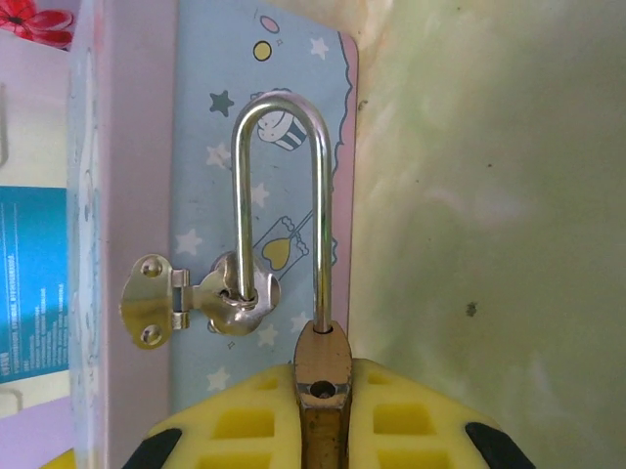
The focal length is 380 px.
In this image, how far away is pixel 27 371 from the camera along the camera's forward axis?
1.035 feet

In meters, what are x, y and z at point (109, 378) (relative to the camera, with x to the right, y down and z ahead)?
(-0.053, 0.037, 0.098)

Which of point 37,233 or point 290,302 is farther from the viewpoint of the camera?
point 37,233

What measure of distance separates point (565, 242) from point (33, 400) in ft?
1.39

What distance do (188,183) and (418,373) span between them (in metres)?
0.08

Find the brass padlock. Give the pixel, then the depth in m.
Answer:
(323, 357), 0.084 m

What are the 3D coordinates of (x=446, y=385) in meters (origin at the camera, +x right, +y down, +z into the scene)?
(0.034, 0.039, 0.098)

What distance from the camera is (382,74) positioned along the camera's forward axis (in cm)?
11.6

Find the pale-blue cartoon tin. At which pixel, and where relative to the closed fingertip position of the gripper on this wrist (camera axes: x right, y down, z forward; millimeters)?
(284,59), offset (-11, -89, 20)

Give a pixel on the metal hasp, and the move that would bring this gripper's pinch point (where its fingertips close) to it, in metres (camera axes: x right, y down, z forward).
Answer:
(230, 298), offset (-0.025, -0.019, 0.012)

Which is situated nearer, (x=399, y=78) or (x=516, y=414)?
(x=516, y=414)

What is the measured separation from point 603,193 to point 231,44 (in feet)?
0.32

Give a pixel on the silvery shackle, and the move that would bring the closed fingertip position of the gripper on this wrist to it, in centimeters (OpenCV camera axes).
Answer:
[284, 103], offset (-0.9, -6.7, -0.6)

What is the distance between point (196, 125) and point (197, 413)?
2.80 inches

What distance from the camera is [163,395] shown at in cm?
10.5

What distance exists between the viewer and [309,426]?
76 mm

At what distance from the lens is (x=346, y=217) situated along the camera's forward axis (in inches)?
4.99

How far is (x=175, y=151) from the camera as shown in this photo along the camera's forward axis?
99 mm

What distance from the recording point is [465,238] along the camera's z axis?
0.308 feet

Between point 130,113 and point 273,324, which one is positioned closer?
point 130,113

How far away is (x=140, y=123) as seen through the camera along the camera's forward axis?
0.09 metres
